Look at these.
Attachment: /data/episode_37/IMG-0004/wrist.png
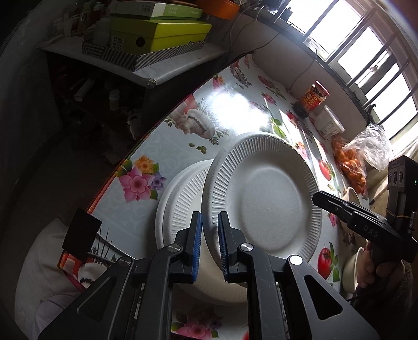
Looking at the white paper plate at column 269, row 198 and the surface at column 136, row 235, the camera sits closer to the surface at column 136, row 235.
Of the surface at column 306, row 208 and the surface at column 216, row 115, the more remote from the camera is the surface at column 216, row 115.
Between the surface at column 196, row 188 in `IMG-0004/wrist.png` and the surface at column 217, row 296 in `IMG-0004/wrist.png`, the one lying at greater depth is the surface at column 196, row 188 in `IMG-0004/wrist.png`.
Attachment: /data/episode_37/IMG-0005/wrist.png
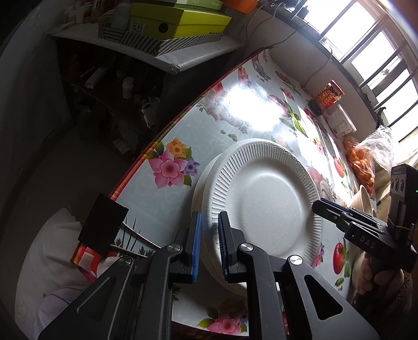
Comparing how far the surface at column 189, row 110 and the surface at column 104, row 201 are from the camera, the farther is the surface at column 189, row 110.
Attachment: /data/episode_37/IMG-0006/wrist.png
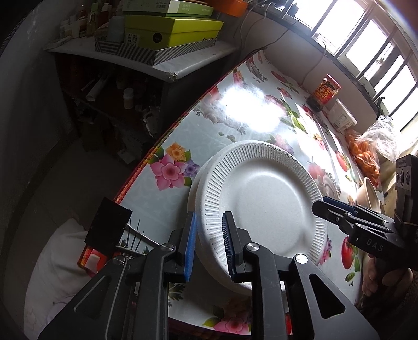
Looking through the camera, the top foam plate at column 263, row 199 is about 6.7 in away.
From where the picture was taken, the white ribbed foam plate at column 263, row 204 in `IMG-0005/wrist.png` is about 6.4 in away.
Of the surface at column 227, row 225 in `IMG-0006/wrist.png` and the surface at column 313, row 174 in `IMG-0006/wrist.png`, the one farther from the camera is the surface at column 313, row 174 in `IMG-0006/wrist.png`.
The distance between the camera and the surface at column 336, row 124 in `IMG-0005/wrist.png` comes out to 16.7 in.
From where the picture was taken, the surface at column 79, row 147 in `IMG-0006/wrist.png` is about 29.9 in away.
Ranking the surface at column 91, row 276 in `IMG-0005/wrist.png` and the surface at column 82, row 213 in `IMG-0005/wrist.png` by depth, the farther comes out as the surface at column 82, row 213 in `IMG-0005/wrist.png`.
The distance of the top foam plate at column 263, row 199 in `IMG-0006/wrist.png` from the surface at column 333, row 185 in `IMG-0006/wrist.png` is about 8.6 in.
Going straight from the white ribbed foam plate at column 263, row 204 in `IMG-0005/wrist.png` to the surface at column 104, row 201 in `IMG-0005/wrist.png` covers 6.3 in.
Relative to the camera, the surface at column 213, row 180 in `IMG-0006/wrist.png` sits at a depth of 5.7 in.
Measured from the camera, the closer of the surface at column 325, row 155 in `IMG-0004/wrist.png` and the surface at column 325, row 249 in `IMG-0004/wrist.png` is the surface at column 325, row 249 in `IMG-0004/wrist.png`.
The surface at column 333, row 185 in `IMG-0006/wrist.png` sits 10.3 in from the camera.
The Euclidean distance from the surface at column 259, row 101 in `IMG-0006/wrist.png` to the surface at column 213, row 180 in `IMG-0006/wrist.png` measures 9.6 in.
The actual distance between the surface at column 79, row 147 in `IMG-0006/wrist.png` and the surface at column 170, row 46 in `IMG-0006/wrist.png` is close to 34.9 in.
